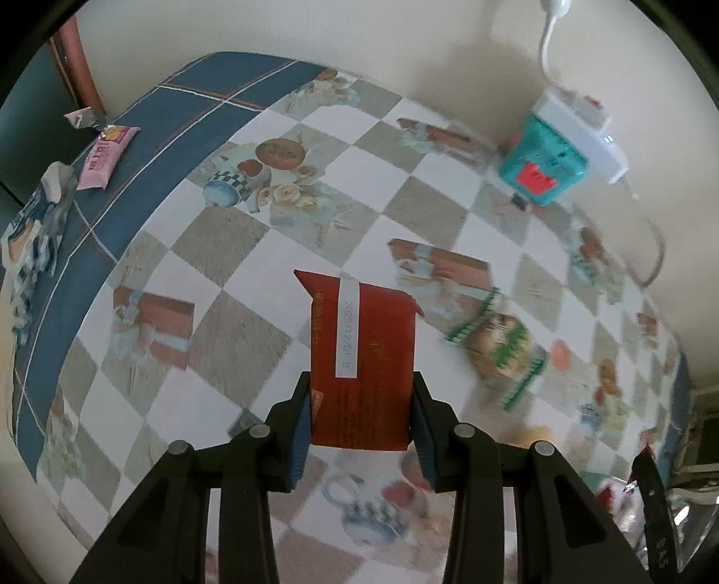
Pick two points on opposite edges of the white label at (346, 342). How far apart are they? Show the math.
Actual size: about 3.8 cm
Opposite edges: (345, 378), (349, 279)
Apparent size = sqrt((349 - 345)^2 + (378 - 279)^2) = 99 px
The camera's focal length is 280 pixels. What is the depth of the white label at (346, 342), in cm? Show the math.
Depth = focal length * actual size / apparent size = 280 * 3.8 / 99 = 10.7 cm
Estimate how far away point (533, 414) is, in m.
0.191
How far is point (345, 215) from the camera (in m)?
0.214
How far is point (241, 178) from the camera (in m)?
0.212
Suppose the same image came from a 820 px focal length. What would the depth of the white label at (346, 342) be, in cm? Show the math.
Depth = focal length * actual size / apparent size = 820 * 3.8 / 99 = 31.5 cm
